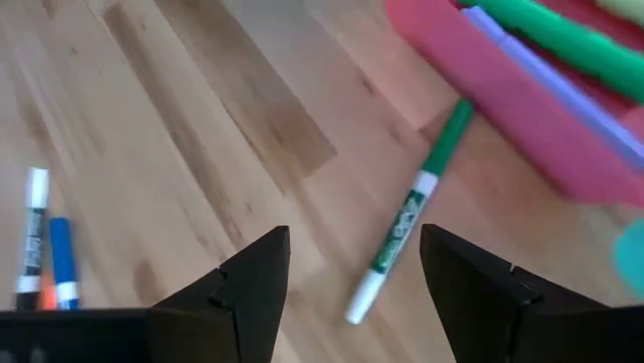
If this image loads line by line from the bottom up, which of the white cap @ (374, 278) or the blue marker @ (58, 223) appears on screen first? the white cap
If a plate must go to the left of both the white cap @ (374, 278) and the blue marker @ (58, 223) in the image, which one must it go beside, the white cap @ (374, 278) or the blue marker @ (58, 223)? the blue marker
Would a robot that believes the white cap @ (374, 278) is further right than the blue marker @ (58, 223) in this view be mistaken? no
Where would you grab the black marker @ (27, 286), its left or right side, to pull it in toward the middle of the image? right
